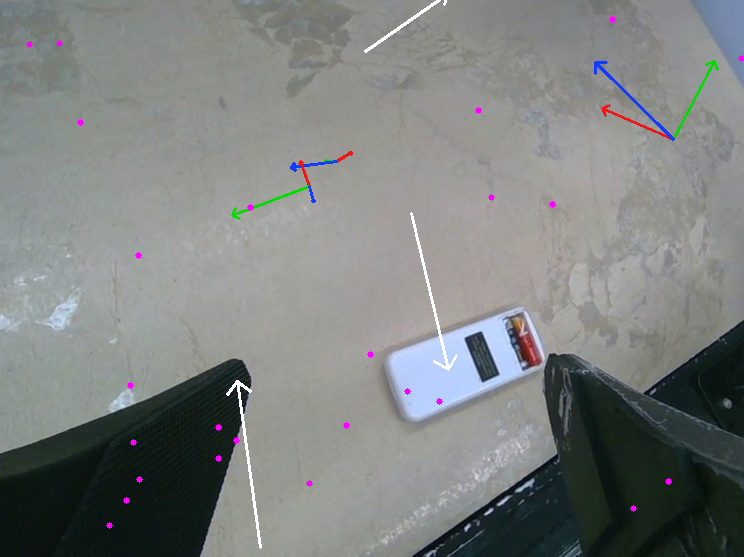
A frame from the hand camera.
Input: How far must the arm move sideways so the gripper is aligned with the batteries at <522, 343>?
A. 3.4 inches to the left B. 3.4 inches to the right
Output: B.
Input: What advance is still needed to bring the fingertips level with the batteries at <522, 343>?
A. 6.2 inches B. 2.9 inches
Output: A.
